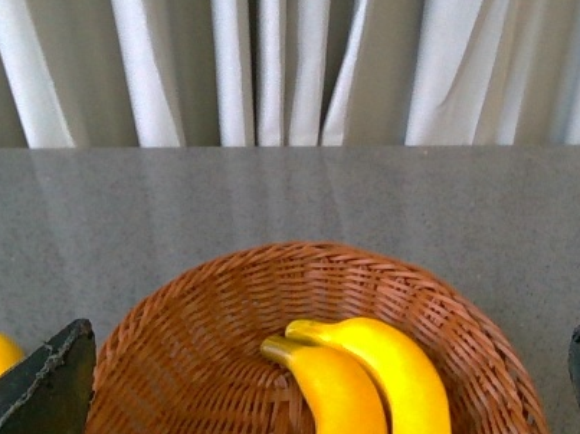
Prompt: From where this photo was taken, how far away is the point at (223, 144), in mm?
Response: around 682 millimeters

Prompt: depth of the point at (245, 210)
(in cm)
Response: around 56.3 centimeters

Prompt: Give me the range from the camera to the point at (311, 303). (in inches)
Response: around 15.8 inches

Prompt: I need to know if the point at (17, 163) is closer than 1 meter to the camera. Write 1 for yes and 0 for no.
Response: 1

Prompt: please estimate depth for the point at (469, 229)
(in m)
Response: around 0.527 meters

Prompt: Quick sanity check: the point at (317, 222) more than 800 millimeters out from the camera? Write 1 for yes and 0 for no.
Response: 0

